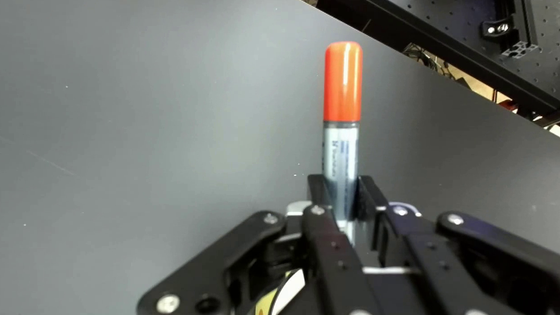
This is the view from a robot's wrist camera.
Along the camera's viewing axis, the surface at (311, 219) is 12 cm out.
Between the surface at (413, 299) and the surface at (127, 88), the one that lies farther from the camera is the surface at (127, 88).
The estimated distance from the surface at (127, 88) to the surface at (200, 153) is 10 cm.
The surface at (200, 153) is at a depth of 33 cm.
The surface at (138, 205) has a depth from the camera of 30 cm.
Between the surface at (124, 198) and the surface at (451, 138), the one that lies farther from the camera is the surface at (451, 138).
